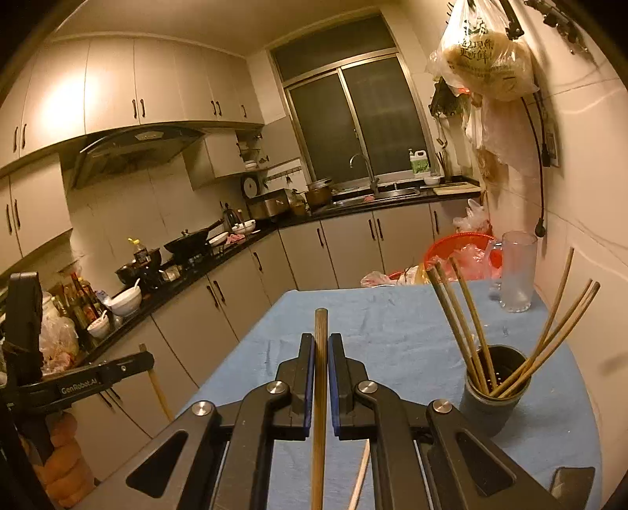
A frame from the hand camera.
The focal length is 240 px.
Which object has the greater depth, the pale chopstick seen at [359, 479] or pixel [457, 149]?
Pixel [457, 149]

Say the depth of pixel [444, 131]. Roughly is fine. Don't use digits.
One hundred thirty-nine centimetres

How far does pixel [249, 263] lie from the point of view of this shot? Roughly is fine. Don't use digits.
One hundred forty-seven centimetres

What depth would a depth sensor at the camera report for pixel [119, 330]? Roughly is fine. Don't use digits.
Seventy-one centimetres

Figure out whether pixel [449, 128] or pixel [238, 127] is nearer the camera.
Pixel [449, 128]

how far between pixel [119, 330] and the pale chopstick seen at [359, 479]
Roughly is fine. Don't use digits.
Ninety-seven centimetres

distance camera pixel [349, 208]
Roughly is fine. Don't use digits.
One hundred fifty-one centimetres

